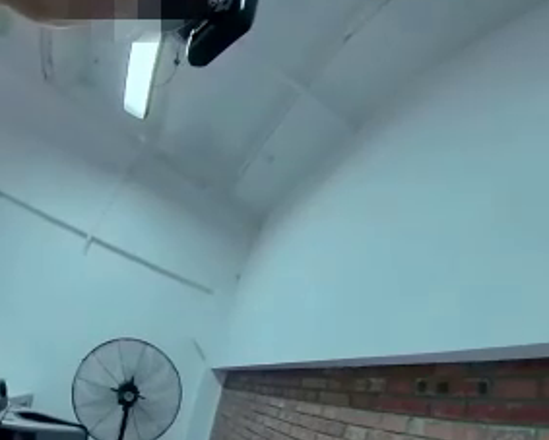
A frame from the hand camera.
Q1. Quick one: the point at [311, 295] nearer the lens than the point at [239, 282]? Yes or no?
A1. Yes.

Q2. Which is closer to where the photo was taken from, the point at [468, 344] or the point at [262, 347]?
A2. point at [468, 344]

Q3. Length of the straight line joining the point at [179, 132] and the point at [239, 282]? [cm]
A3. 142

